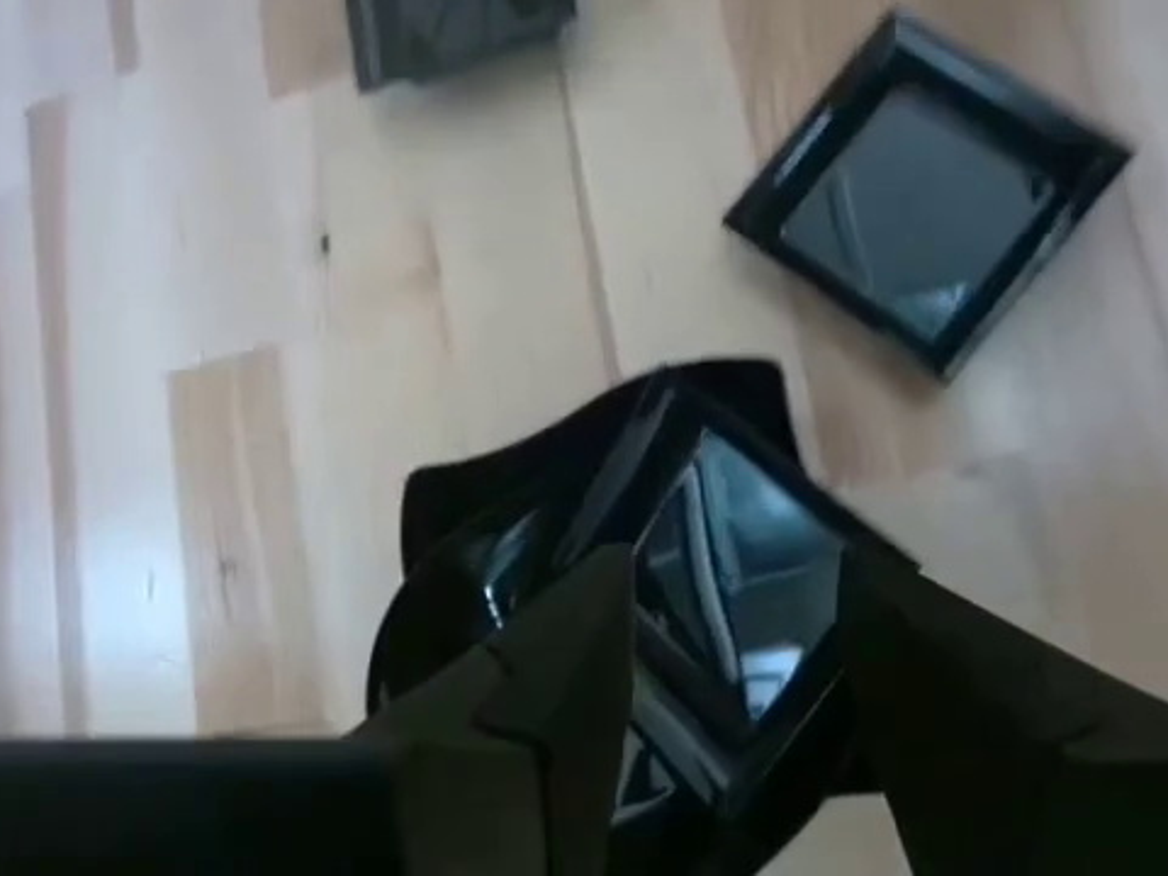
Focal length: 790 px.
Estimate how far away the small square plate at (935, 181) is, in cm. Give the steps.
True size ≈ 6.3 cm
Edges: (837, 300), (1015, 78)
Size in pixels = √((1015 − 837)² + (300 − 78)²) = 285 px
Distance from the camera = focal length × true size / size in pixels = 790 × 6.3 / 285 = 17.5 cm
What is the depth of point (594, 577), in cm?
9.3
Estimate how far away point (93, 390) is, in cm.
23.2
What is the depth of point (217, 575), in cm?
21.5
